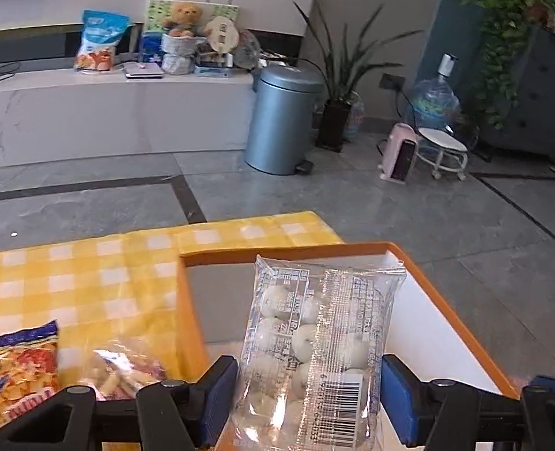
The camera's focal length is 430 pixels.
(1) what depth is the yellow checked tablecloth at (x=22, y=281) at
[inches] Number only.
Solution: 16.7
(2) what depth is the surface at (x=416, y=440) at
[inches] Number only.
Solution: 3.6
(3) what depth is the surface at (x=479, y=253) at
[inches] Number only.
Solution: 58.4
(4) what depth is the surface at (x=372, y=218) at
[inches] Number only.
Solution: 60.8
(5) what depth is the surface at (x=294, y=427) at
[inches] Number only.
Solution: 5.1
(6) what depth is the surface at (x=34, y=430) at
[inches] Number only.
Solution: 2.8
